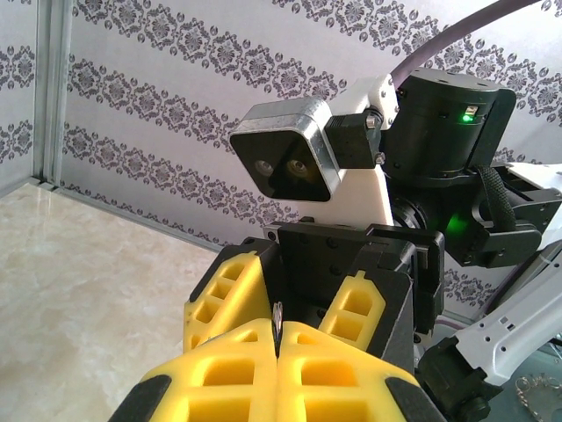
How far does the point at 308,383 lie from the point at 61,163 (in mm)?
815

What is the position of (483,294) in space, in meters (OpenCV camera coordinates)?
(0.466, 0.181, 0.766)

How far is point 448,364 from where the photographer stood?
43.7cm

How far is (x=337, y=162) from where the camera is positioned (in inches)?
5.88

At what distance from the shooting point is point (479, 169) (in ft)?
0.705

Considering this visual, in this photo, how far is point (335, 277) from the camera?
6.87 inches

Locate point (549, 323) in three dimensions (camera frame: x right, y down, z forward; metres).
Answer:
(0.311, 0.124, 0.388)

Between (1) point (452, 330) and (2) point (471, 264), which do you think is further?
(1) point (452, 330)

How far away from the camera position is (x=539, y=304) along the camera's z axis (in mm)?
395

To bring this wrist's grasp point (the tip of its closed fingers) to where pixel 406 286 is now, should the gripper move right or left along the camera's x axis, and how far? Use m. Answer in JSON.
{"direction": "right", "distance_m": 0.047}

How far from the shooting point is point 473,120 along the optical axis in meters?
0.188

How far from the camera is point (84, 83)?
64.7cm

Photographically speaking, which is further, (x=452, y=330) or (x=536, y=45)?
(x=452, y=330)

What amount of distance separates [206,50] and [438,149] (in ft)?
1.707

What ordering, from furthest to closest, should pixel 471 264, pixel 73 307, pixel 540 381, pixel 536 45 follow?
1. pixel 540 381
2. pixel 536 45
3. pixel 73 307
4. pixel 471 264

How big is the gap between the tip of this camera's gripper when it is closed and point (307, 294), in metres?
0.100

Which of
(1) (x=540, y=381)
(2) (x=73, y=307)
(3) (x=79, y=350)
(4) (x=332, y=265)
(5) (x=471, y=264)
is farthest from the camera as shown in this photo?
(1) (x=540, y=381)

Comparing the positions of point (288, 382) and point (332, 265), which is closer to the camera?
point (288, 382)

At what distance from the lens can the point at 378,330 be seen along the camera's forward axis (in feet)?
0.387

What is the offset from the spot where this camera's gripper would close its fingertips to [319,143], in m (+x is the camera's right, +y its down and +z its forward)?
(0.017, -0.062, 0.045)

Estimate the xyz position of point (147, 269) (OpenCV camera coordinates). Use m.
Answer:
(-0.214, 0.093, 0.575)

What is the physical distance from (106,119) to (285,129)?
652mm

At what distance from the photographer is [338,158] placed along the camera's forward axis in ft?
0.484

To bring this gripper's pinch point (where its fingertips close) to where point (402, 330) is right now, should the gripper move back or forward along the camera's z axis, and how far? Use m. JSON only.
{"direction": "forward", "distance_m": 0.029}

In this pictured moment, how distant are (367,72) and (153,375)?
24.35 inches

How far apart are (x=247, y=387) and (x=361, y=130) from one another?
10.4 cm

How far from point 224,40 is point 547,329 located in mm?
618
